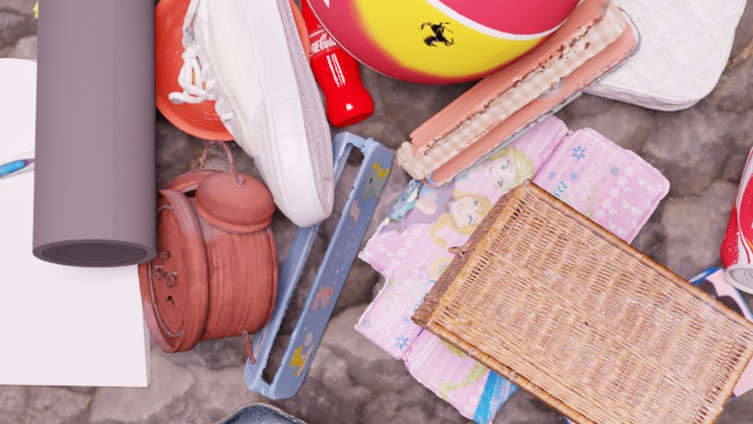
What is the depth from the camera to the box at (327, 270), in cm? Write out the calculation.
Opposite edges: (368, 139), (263, 397)
True size parallel to the image plane ≈ 21.1 cm
Apparent size = √((368 - 263)² + (397 - 139)²) = 279 px
Focal length ≈ 900 px
Distance = focal length · true size / apparent size = 900 · 21.1 / 279 = 68.1 cm
